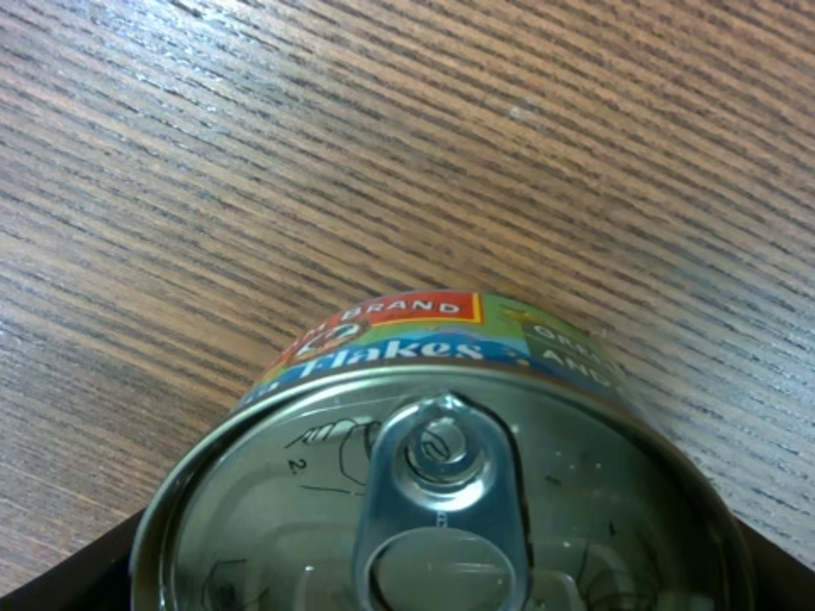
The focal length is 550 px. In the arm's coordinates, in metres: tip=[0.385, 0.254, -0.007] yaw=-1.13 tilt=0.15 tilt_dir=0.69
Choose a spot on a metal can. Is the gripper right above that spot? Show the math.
Metal can: at (437, 469)
Going straight down, the gripper lands at: (434, 488)
Gap right in the picture ≈ 0.001 m
Gap up in the picture ≈ 0.026 m
Picture right, in the arm's axes = (cos(yaw), sin(yaw)) = (cos(-1.13), sin(-1.13)) = (0.427, -0.904)
Picture up, in the arm's axes = (-sin(yaw), cos(yaw)) = (0.904, 0.427)
Move = gap right × picture right + gap up × picture up = 0.001 × (0.427, -0.904) + 0.026 × (0.904, 0.427) = (0.024, 0.010) m
Target = tip + move = (0.385, 0.254) + (0.024, 0.010) = (0.409, 0.264) m
Length of the move = √(0.024² + 0.010²) = 0.026 m
Lined up (within 0.02 m)? 0.026 ≥ 0.02, so no
